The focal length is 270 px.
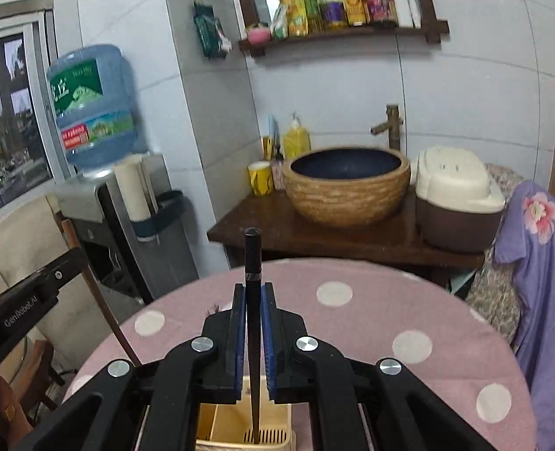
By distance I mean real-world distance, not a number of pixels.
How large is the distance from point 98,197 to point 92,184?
0.05 metres

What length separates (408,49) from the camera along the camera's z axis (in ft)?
2.33

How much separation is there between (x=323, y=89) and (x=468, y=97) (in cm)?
55.2

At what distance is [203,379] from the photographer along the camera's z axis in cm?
6.3

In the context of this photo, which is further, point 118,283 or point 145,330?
point 118,283

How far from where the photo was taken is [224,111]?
861mm

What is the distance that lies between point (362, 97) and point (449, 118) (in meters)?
0.33

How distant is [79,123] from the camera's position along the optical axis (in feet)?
1.90

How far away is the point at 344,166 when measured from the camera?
89.8 cm

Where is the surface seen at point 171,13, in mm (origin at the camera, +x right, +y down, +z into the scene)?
(-288, -614, 559)

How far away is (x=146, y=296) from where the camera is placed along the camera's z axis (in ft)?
2.66

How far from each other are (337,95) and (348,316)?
0.78 meters

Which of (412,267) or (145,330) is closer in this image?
(145,330)

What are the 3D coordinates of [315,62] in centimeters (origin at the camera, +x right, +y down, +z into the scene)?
(15.2, -59.6, 86.0)

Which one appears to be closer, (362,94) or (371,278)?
(371,278)

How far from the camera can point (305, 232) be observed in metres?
0.73

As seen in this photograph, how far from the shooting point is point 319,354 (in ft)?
0.23

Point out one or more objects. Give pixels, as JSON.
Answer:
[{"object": "black chopstick", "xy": [253, 260]}, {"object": "purple floral cloth", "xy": [551, 291]}]
